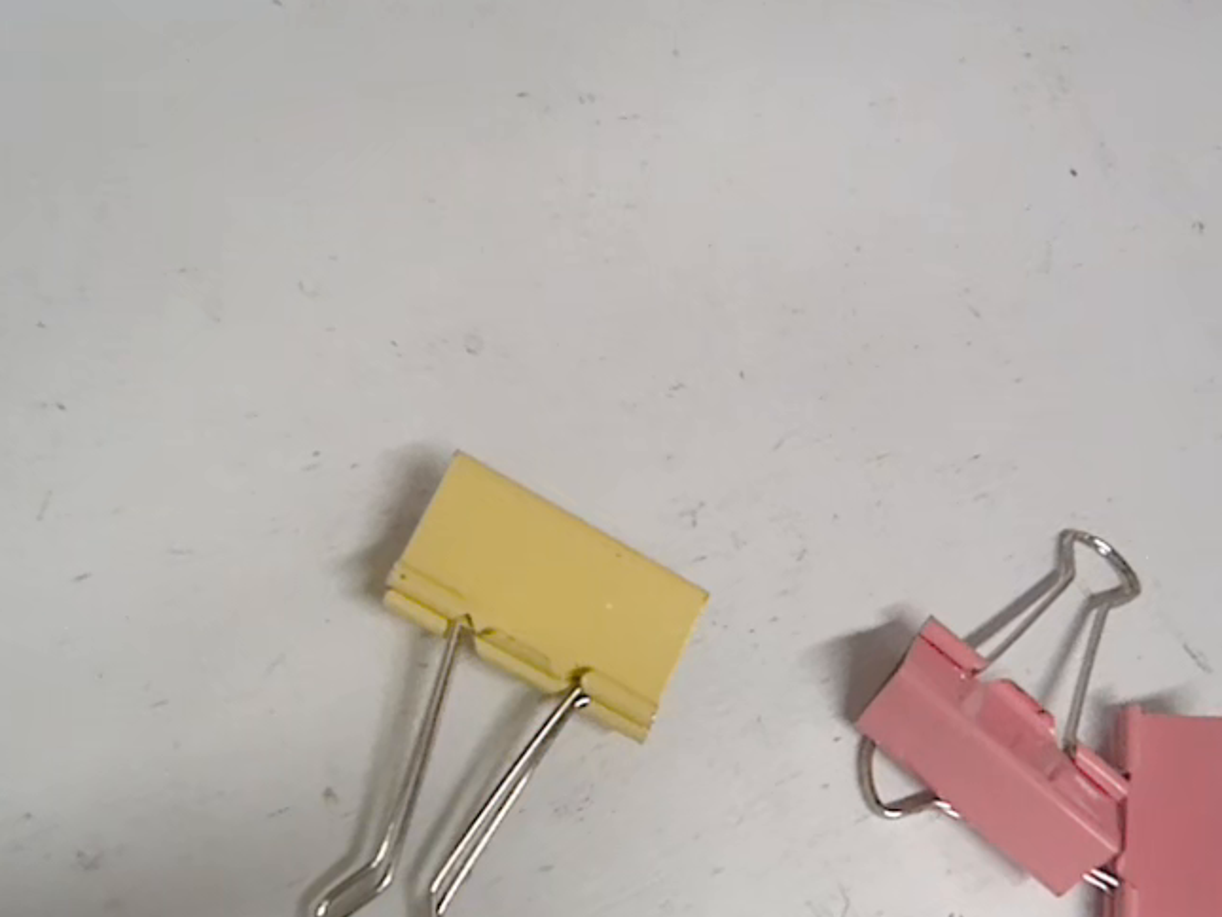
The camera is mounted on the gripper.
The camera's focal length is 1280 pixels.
the yellow clip at (586, 612) how wide
In m, please. Tell me briefly.
Answer: 0.028 meters wide.
Give me the longest visible dimension of the yellow clip at (586, 612). In m, please. Answer in a sentence.
Answer: It's about 0.050 meters long.
What's the depth of the yellow clip at (586, 612) in this frame in m? Answer in a sentence.
Answer: The yellow clip at (586, 612) sits about 0.224 meters away.
